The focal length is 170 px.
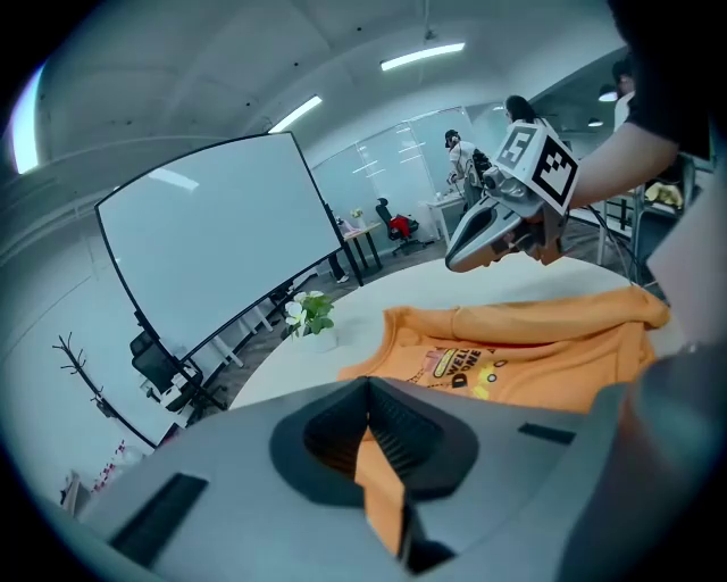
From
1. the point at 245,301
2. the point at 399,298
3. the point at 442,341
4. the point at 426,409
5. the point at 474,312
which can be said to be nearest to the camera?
the point at 426,409

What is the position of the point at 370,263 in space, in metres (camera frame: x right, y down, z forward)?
(0.142, -0.647, 3.520)

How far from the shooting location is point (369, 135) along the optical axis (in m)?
2.642

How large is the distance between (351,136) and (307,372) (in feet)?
13.354

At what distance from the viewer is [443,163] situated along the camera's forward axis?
2614 millimetres

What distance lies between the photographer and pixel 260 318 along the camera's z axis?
2497 mm

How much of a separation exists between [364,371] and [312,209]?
1.048 metres

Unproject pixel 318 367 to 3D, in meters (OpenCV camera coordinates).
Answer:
(-0.104, 0.169, 0.369)

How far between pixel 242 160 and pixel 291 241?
548 mm

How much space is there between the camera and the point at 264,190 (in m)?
0.790

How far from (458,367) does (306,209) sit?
43.91 inches

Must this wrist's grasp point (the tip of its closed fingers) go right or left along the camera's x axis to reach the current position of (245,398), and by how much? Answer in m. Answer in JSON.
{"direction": "left", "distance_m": 0.315}

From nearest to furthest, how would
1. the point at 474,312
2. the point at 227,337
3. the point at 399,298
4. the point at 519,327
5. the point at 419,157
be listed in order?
1. the point at 519,327
2. the point at 474,312
3. the point at 399,298
4. the point at 227,337
5. the point at 419,157

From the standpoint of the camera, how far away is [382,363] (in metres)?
0.295

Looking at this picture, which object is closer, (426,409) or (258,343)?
(426,409)

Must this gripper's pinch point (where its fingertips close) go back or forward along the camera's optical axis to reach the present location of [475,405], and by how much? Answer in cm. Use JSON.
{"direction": "back", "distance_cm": 5.0}

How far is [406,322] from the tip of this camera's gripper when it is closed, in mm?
221

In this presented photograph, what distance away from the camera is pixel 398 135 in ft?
8.359

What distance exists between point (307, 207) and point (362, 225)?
167.8cm

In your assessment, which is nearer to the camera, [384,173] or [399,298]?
[399,298]

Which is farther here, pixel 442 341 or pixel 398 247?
pixel 398 247

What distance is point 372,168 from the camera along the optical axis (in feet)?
9.734

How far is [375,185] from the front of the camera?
10.232ft

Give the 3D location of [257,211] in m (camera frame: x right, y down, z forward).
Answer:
(-0.574, -0.443, 0.783)

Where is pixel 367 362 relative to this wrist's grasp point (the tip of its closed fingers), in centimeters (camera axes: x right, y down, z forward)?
(-0.2, 7.0, 19.0)

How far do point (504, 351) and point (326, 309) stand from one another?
1.110 ft

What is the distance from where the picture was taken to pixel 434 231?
320.7 cm
